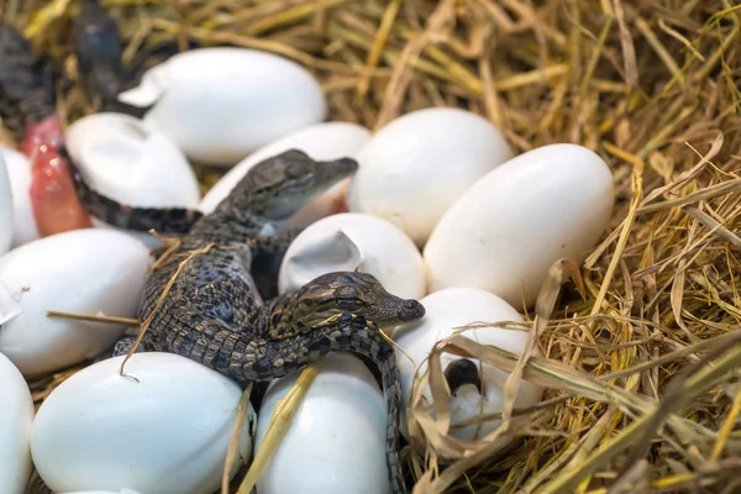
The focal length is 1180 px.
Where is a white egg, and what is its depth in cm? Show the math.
Location: (227, 101)
Edge pixels: (121, 99), (324, 99)
Size in pixels = 324 − 121 = 203 px
Actual size ≈ 7.6 cm
Depth = focal length × actual size ÷ size in pixels = 1180 × 7.6 ÷ 203 = 44.2 cm
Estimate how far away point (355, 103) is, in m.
0.471
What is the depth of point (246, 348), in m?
0.351
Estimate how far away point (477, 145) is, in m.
0.396
